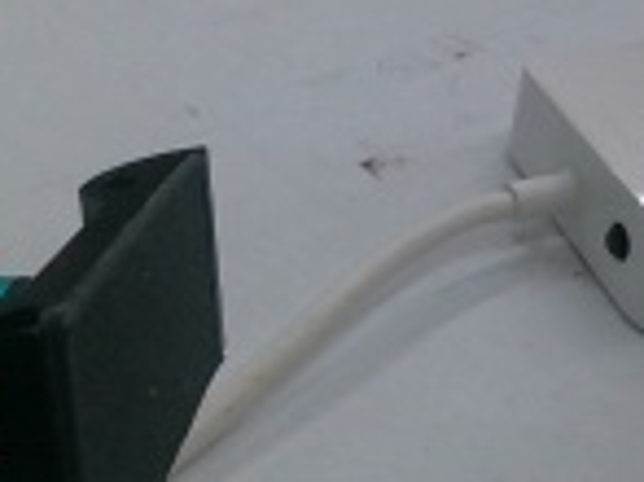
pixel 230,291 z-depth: 226mm
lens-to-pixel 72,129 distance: 277mm
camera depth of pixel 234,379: 197mm
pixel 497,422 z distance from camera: 194mm
